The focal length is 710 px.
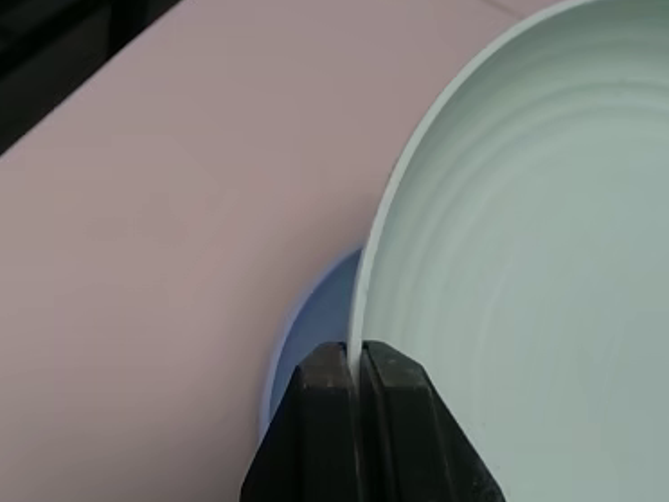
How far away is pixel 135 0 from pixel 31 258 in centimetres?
96.8

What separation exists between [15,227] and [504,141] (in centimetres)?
16.8

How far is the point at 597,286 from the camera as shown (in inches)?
6.70

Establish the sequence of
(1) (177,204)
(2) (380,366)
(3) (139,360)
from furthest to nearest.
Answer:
(1) (177,204), (3) (139,360), (2) (380,366)

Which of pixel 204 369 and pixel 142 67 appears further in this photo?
pixel 142 67

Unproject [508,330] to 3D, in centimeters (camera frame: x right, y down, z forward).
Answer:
(3.9, 1.8, 16.2)

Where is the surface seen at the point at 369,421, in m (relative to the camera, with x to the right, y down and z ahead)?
(0.005, 0.024, 0.100)

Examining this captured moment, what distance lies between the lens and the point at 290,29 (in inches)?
13.87

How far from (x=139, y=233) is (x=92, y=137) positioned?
0.051m

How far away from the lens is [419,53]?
370 mm

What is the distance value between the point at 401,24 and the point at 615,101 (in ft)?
0.746

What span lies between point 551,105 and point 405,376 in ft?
0.296

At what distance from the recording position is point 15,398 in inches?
7.98

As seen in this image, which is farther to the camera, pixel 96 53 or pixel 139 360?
pixel 96 53

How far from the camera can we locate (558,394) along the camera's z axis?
0.163 meters

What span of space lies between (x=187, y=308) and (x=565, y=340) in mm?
126

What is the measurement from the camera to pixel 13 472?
19.0 cm

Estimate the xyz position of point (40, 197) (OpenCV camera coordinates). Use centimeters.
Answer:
(-10.7, -2.0, 25.0)

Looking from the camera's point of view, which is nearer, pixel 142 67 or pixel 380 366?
pixel 380 366

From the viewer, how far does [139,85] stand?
0.299 metres

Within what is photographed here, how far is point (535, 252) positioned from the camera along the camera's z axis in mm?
167

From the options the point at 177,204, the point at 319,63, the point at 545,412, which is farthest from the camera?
the point at 319,63

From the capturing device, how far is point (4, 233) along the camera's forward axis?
0.777 ft
